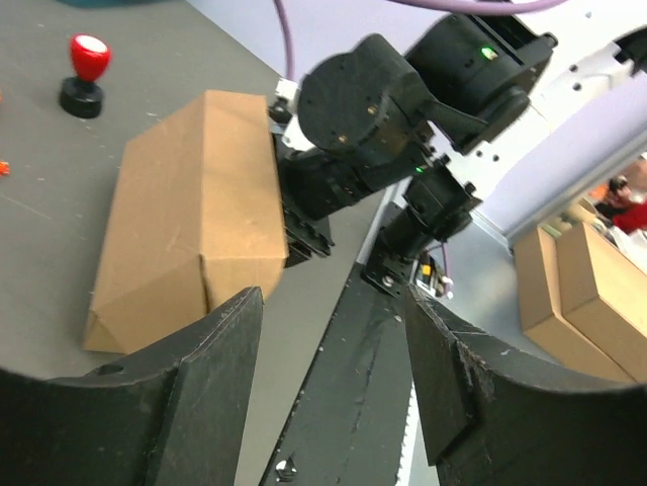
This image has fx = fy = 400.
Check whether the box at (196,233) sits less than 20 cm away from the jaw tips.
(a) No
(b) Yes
(b)
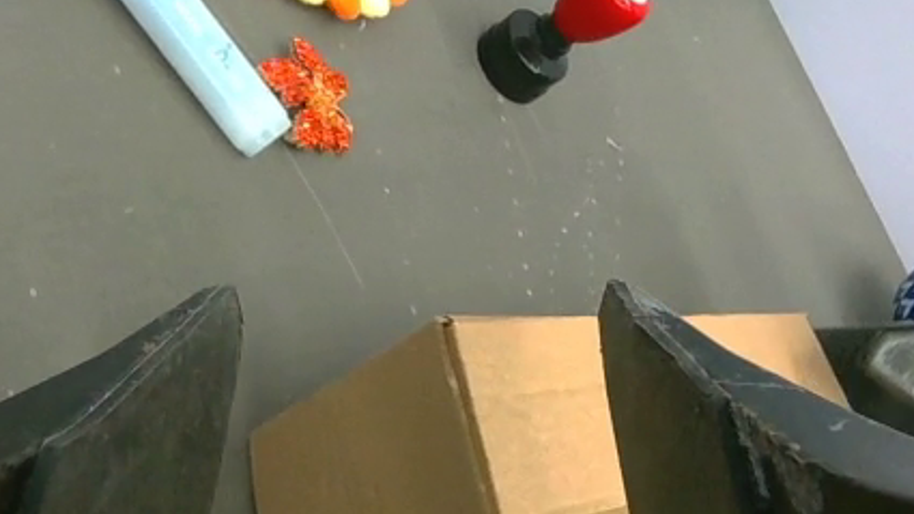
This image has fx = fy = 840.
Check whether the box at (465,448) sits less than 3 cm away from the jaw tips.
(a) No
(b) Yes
(a)
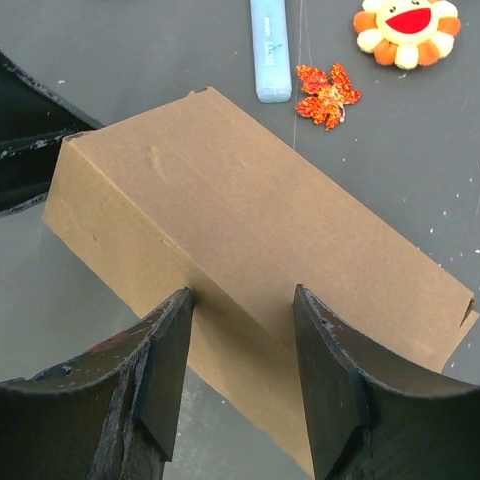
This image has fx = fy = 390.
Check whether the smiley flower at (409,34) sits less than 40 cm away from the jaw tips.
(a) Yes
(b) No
(a)
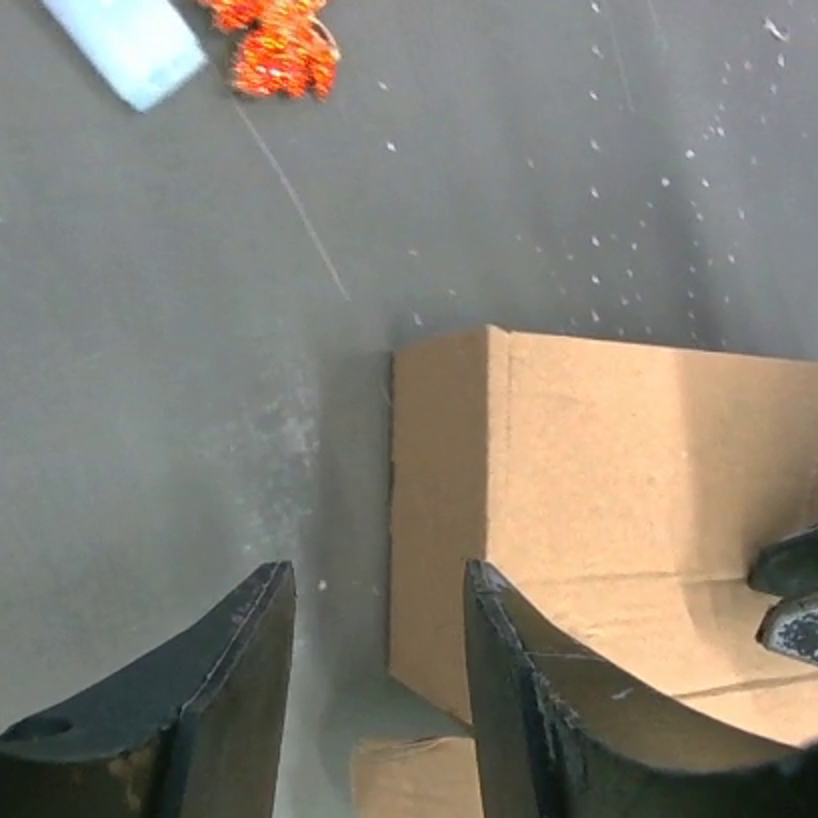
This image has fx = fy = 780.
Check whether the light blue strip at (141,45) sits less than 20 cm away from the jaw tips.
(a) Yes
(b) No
(a)
